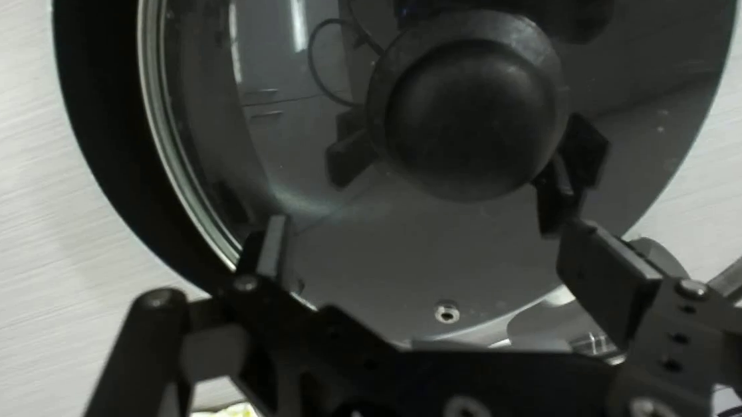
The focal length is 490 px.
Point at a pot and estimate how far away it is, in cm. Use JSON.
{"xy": [100, 105], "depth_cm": 18.5}
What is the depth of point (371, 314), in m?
0.206
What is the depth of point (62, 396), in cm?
36.5
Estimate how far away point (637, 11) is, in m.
0.171
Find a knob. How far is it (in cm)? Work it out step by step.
Position in the image: (471, 118)
Endpoints: (367, 122), (566, 90)
Apparent span = √((566 - 367)² + (122 - 90)²) = 202 px
Real span ≈ 5.4 cm
Distance = focal length · real span / apparent span = 490 · 5.4 / 202 = 13.1 cm
